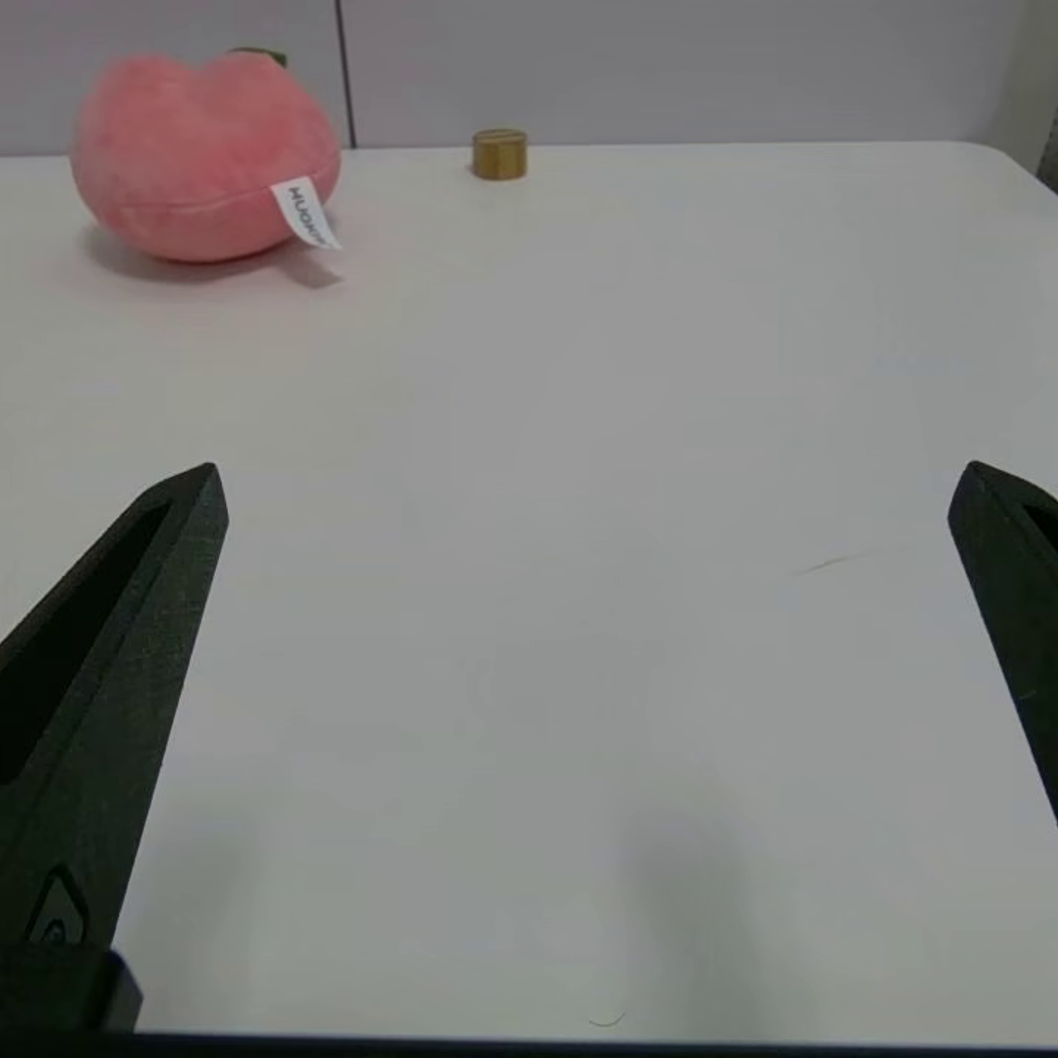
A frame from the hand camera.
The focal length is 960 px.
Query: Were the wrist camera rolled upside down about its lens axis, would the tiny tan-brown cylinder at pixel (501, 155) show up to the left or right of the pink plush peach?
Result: left
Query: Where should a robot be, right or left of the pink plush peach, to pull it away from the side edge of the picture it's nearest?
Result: right
